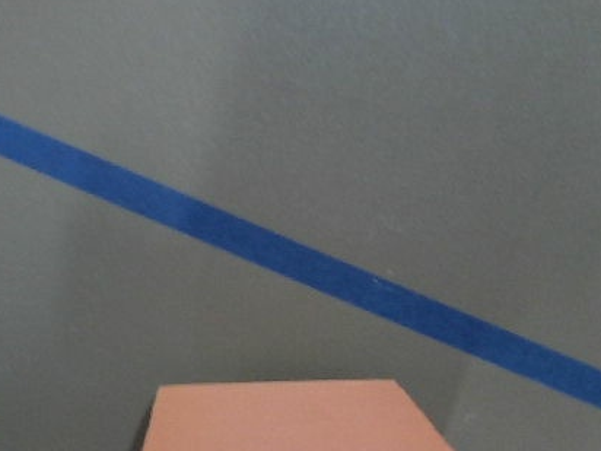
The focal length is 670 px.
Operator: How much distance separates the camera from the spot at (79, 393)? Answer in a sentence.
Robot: I'd estimate 183 millimeters.
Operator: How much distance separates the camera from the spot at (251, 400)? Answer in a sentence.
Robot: I'd estimate 153 millimeters.
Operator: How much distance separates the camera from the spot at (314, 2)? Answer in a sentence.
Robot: I'd estimate 181 millimeters.
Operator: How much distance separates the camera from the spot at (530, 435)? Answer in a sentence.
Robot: I'd estimate 197 millimeters.
